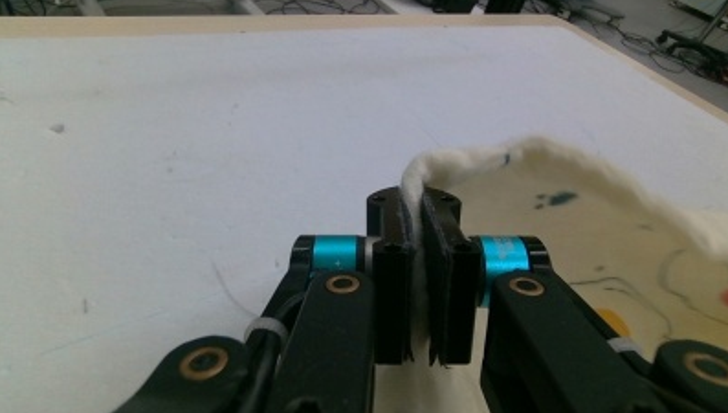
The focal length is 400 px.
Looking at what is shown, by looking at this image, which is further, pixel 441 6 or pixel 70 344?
pixel 441 6

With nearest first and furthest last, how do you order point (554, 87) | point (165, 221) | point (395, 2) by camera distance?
point (165, 221) < point (554, 87) < point (395, 2)

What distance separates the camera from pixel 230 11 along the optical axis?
176.9 cm

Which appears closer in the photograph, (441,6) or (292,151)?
(292,151)

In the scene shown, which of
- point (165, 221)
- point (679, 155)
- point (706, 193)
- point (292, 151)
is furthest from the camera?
point (679, 155)

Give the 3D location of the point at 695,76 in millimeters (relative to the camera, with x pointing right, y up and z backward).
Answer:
(2181, 857, -2551)

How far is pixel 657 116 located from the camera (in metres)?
0.351

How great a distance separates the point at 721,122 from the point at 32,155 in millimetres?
536

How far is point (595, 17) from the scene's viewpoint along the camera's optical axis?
116.73 inches

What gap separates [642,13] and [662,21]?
17.9cm

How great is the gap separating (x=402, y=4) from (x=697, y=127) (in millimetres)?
2096

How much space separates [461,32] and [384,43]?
103mm

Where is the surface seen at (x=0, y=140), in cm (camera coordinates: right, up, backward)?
(-16.1, 2.9, -17.8)

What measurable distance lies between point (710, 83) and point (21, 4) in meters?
3.614

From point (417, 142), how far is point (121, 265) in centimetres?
16.6

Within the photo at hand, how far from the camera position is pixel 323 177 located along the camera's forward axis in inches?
8.05

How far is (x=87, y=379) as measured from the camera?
12.1 cm

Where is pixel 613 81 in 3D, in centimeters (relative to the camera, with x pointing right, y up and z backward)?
(24.8, 12.4, -38.9)

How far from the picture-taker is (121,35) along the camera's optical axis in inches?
10.20

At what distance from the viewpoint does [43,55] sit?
0.227 meters

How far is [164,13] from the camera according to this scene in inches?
64.63

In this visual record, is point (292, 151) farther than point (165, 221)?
Yes

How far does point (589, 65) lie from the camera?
0.407 m
